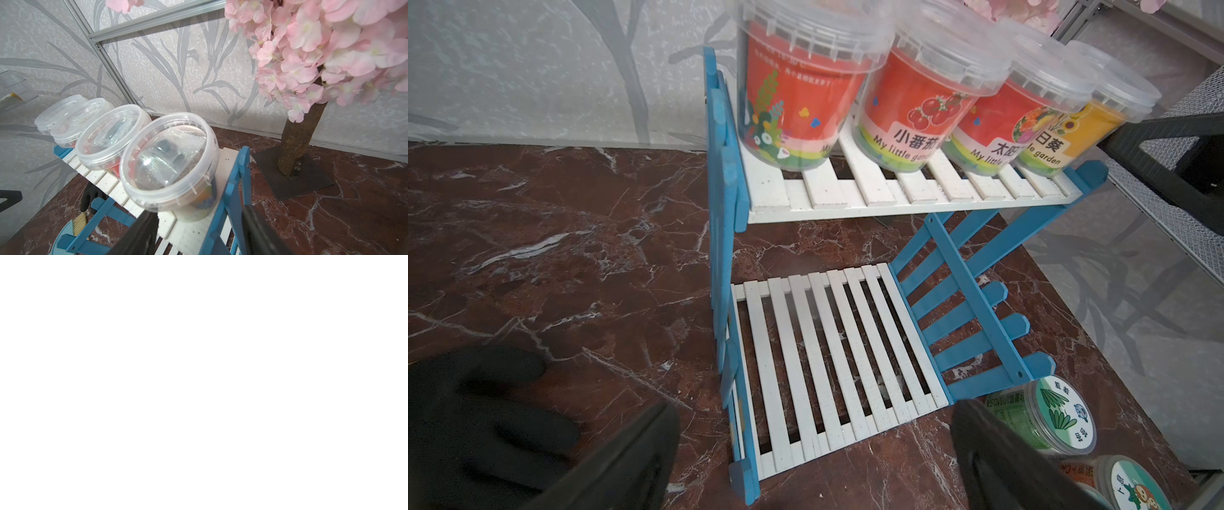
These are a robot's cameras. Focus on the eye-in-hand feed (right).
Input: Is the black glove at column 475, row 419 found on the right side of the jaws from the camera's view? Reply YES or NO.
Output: NO
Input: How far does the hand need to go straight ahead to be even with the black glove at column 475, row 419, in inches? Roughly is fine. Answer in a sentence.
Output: Ignoring sideways offset, the black glove at column 475, row 419 is ahead of the fingertips along the approach axis by 4 in.
